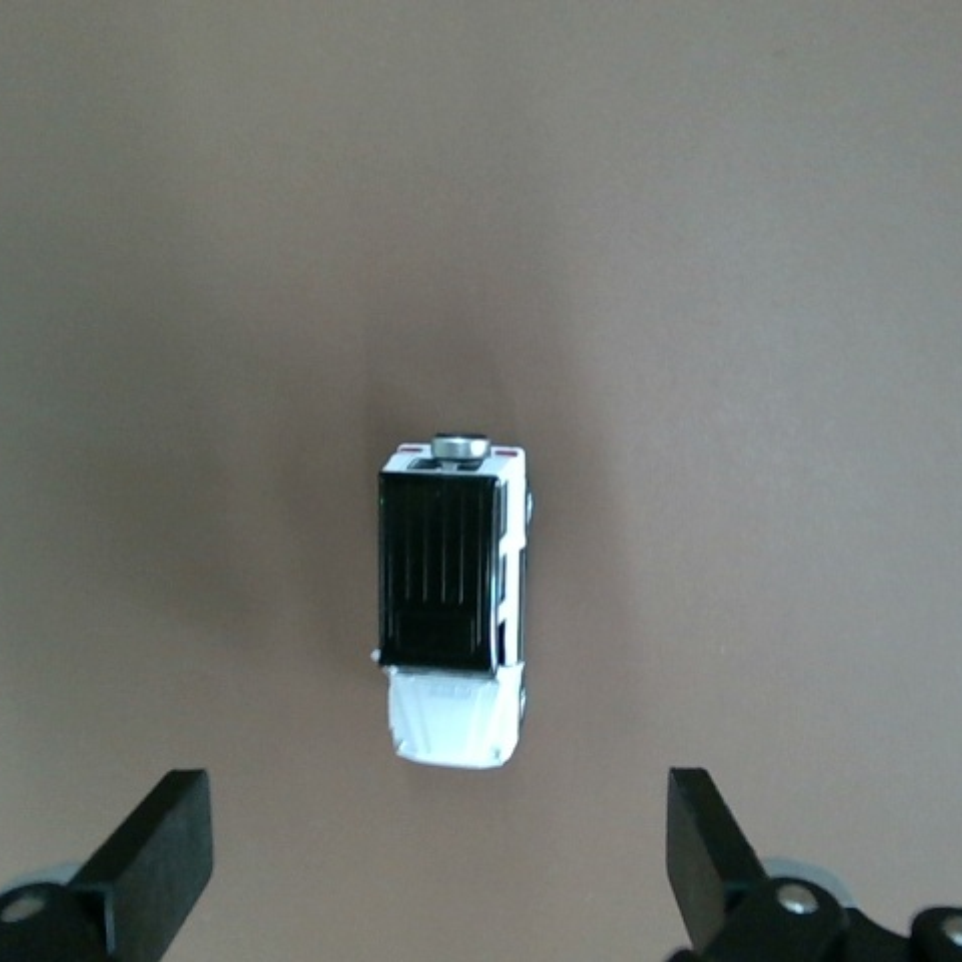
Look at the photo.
- What about the white jeep toy located at (x=451, y=624), within 30 cm of the jaw tips? True or false?
= true
